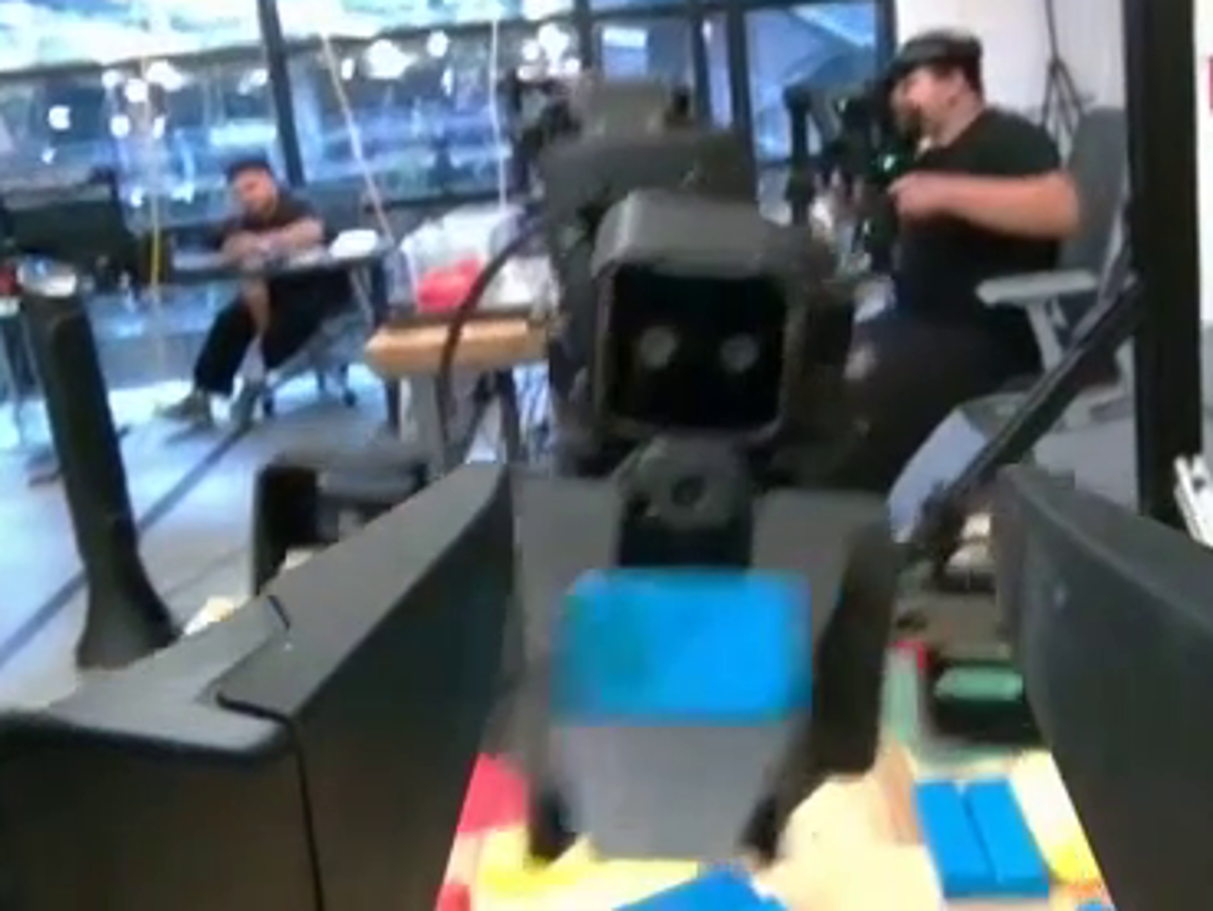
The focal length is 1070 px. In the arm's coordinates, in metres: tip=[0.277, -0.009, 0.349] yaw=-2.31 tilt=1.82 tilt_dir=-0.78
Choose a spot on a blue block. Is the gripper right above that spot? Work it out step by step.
Blue block: pixel (678, 646)
Spot straight below the gripper: (774, 604)
Offset right in the image: about -0.010 m
Offset up in the image: about -0.002 m
Image right, in the arm's axes = (cos(yaw), sin(yaw)) = (cos(-2.31), sin(-2.31)) = (-0.674, -0.739)
Image up, in the arm's axes = (-sin(yaw), cos(yaw)) = (0.739, -0.674)
Move = offset right * image right + offset up * image up = -0.010 * (-0.674, -0.739) + (-0.002) * (0.739, -0.674) = (0.005, 0.009) m
Goal = tip + move = (0.277, -0.009) + (0.005, 0.009) = (0.282, 0.000) m
Distance to move = sqrt(0.005^2 + 0.009^2) = 0.010 m
Lined up (within 0.02 m)? 0.010 < 0.02, so yes
